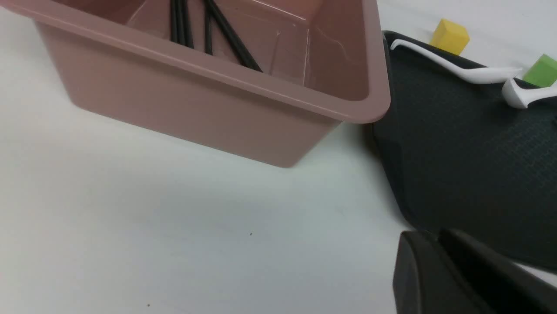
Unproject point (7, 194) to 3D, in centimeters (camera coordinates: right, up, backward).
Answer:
(-14.6, -1.7, -21.0)

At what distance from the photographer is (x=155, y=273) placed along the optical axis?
20.7 centimetres

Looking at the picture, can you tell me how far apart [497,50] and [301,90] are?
20.24 inches

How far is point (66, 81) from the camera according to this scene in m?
0.239

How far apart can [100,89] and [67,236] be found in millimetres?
89

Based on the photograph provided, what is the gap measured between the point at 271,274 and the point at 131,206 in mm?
91

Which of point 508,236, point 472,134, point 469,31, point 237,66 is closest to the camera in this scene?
point 237,66

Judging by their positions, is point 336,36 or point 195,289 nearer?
point 195,289

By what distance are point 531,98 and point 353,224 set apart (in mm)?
346

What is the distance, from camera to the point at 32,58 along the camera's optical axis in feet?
0.919

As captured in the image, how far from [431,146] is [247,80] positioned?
0.740ft

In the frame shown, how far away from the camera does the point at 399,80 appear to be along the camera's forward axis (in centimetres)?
42.9

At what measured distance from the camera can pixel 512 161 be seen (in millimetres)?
390

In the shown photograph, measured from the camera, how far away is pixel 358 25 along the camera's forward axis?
0.298m

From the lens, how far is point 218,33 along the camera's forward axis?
15.47 inches

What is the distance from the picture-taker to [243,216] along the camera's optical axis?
248 mm

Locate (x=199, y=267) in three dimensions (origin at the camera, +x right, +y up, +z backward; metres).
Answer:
(-0.045, -0.058, -0.217)

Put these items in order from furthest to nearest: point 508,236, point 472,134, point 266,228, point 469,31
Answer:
point 469,31
point 472,134
point 508,236
point 266,228

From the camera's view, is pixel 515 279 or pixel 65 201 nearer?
pixel 515 279

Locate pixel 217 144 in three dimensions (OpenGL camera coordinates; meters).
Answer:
(-0.043, 0.012, -0.271)

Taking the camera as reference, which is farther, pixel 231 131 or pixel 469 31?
pixel 469 31

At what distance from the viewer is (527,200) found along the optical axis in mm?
354

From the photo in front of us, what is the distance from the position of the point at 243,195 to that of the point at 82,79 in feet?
0.390
